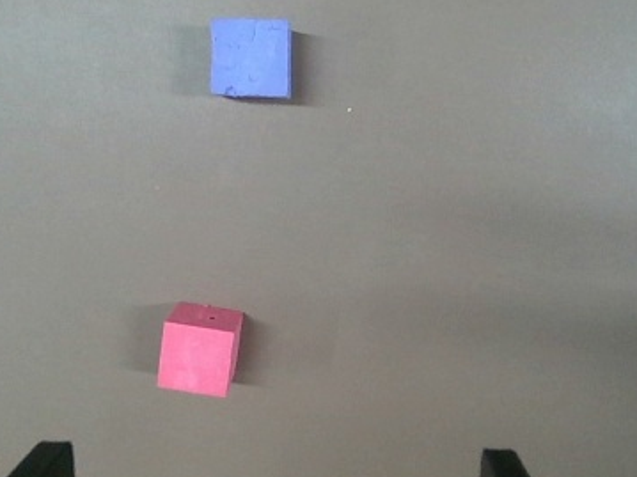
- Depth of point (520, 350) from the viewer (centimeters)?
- approx. 63.6 centimeters
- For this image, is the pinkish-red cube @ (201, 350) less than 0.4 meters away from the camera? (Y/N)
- N
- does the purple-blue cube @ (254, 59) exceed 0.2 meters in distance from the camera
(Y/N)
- Y
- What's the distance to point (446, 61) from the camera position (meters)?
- approx. 0.590 meters
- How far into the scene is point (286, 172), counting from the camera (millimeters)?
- approx. 609 millimeters
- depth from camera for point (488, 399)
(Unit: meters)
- approx. 0.644 meters
